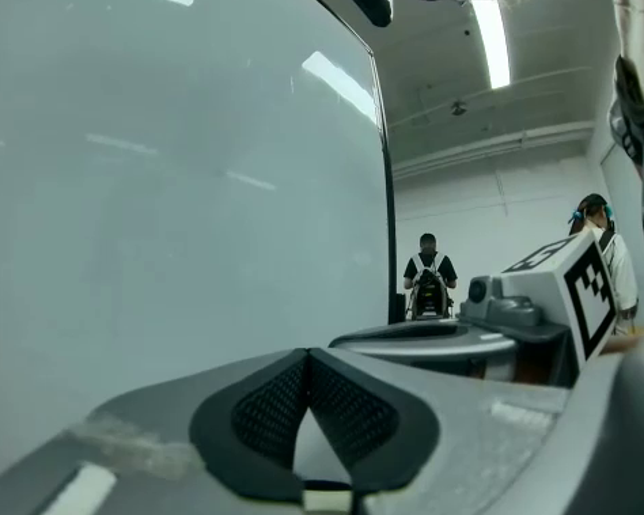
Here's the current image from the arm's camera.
Can you tell me whether point (132, 320) or point (186, 147) is closer to the camera? Reply in plain English. The closer one is point (132, 320).
What's the distance from my viewpoint to point (333, 238)? Reply in plain English. Point (333, 238) sits about 0.223 m away.
Measure the straight-line distance from point (132, 320) to point (442, 177). Reply in plain English. Just about 3.669 m.
Estimate the distance that separates point (245, 349) and point (186, 147). Reply in plain English. ~0.163 m
